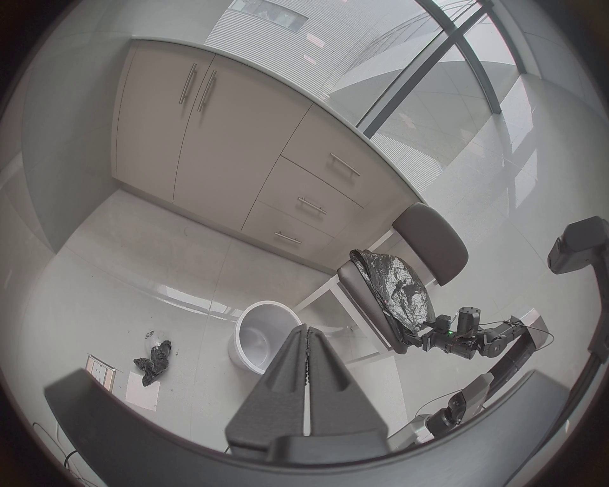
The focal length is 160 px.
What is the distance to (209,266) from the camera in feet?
2.327

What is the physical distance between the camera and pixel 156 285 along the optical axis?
50.8 cm

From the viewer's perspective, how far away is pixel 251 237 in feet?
2.935

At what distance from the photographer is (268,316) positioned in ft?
1.840

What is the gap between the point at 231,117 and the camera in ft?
1.453

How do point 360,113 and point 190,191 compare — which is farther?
point 360,113

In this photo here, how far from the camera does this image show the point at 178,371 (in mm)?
381

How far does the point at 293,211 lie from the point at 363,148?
40.5 centimetres

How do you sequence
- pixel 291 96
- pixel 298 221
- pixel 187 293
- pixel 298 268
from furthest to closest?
pixel 298 268, pixel 298 221, pixel 187 293, pixel 291 96

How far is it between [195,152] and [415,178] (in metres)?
1.486

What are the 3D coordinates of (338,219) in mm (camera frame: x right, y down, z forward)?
(163, -116, 790)

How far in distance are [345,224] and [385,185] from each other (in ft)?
0.884

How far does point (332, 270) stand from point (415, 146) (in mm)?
1104

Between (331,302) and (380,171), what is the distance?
80.6cm

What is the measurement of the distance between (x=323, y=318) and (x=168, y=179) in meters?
1.059

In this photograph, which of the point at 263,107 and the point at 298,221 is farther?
the point at 298,221

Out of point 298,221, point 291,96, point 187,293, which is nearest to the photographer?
point 291,96

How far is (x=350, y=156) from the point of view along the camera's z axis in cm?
57.1

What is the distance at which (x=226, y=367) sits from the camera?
0.490 meters

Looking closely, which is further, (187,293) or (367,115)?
(367,115)

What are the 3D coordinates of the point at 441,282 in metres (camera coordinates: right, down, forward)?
(0.632, 0.183, 0.614)

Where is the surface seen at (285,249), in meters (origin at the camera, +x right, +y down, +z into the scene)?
(-0.108, 0.037, 0.930)

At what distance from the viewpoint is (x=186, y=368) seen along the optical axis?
1.329ft
